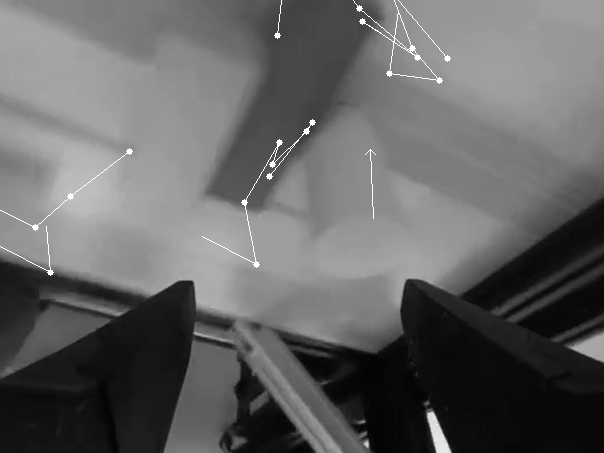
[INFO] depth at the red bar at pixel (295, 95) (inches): 5.6
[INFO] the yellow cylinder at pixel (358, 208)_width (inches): 1.1
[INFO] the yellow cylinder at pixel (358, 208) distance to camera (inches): 4.9
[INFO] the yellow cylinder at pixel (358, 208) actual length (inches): 2.5
